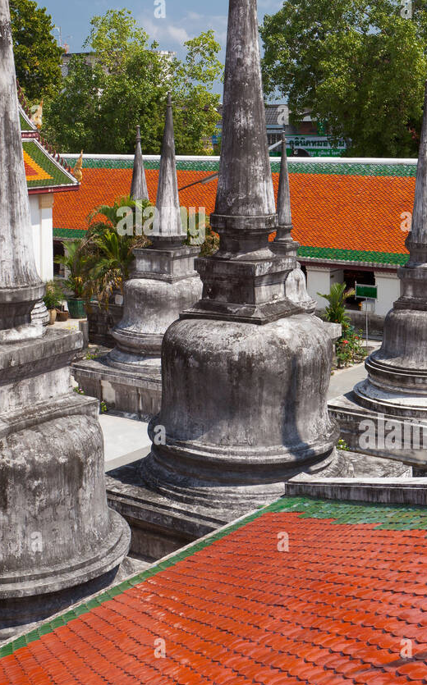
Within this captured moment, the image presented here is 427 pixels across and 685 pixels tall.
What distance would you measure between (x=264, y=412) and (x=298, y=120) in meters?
42.4

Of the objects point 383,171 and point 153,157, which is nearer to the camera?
point 383,171

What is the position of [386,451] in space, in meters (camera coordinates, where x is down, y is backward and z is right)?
(1.77, -15.29, 2.83)

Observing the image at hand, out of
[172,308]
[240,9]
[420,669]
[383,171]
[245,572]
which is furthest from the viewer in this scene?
[383,171]

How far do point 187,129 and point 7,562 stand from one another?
146 ft

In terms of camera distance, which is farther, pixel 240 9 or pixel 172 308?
pixel 172 308

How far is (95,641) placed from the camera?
5.55 meters

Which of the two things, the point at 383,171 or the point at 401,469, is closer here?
the point at 401,469

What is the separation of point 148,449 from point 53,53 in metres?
44.8

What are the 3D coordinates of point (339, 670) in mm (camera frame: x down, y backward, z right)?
(1470, -4268, 562)

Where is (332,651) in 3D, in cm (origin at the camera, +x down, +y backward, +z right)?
(147, -450, 56)

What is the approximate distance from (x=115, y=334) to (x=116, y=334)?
0.17 ft

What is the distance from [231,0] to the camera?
8.44 meters

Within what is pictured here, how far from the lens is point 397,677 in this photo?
402cm

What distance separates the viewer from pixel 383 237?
28362 mm

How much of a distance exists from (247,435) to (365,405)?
7132 millimetres

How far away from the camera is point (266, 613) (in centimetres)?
530

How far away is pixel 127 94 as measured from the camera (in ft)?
150

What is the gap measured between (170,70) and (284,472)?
143 ft

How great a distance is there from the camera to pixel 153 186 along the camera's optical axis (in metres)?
34.1

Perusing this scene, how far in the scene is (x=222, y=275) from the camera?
8.92 meters

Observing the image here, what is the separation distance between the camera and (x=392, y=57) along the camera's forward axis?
134ft

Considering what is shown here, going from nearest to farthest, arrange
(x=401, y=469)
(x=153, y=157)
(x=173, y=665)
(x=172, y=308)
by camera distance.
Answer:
(x=173, y=665) < (x=401, y=469) < (x=172, y=308) < (x=153, y=157)
